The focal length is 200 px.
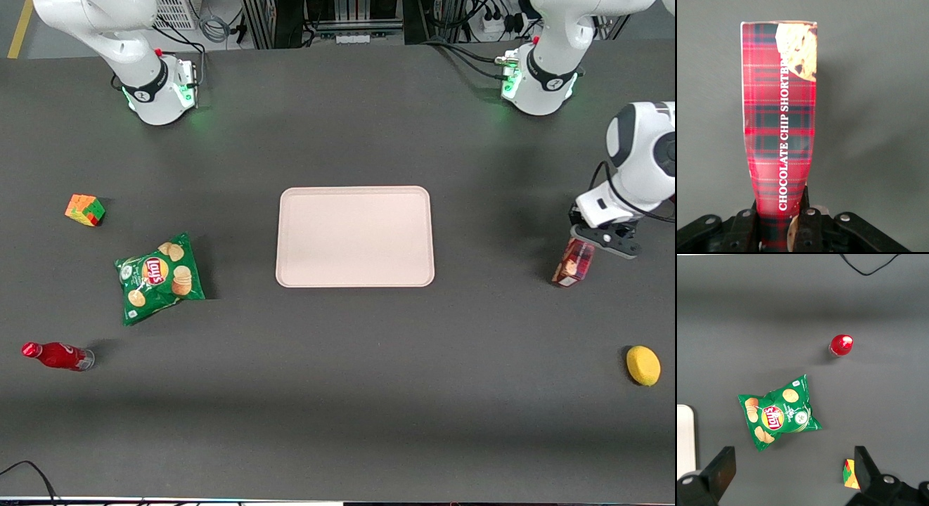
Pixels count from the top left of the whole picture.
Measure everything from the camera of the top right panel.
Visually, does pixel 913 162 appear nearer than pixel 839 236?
No

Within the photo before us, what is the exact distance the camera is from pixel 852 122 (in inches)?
7.88

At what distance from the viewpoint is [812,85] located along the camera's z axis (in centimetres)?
10.7

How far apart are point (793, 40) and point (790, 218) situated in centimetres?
9.7

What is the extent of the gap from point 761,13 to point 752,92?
115mm

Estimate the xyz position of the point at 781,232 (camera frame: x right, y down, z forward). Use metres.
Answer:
(-0.013, 0.062, 0.116)

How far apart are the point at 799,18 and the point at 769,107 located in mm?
117

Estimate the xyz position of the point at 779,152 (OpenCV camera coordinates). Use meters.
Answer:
(-0.013, 0.015, 0.111)

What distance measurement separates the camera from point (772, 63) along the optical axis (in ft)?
0.343

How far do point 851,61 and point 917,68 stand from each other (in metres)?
0.060

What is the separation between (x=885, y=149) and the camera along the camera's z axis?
0.669 feet

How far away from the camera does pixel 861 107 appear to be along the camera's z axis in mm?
198

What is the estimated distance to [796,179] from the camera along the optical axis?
113mm

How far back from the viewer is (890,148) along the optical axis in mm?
204

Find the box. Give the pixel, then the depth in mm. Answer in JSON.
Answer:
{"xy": [782, 113], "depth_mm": 108}

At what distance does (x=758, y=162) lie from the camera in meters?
0.111

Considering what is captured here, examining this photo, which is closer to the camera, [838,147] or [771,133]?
[771,133]
